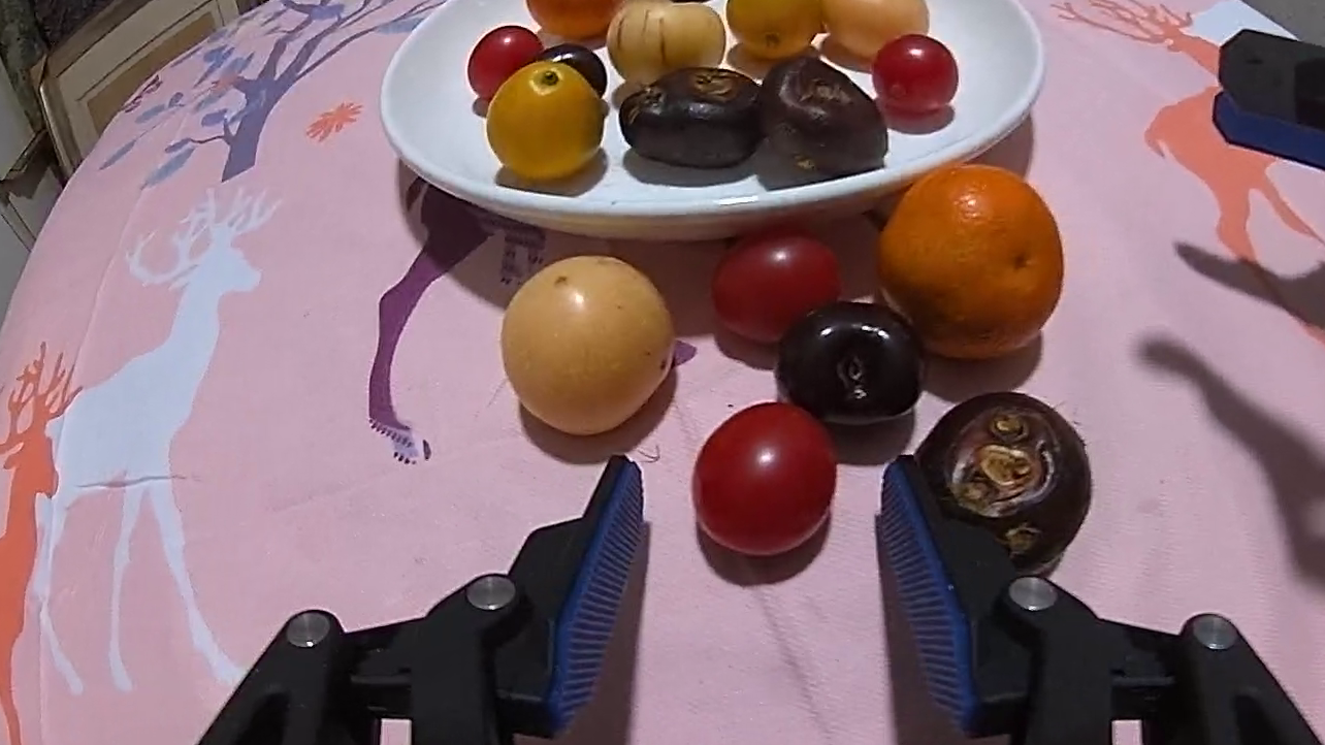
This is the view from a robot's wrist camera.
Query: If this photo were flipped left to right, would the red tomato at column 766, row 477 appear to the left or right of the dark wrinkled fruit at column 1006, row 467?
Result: right
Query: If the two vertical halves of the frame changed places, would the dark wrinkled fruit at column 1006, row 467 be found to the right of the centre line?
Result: no
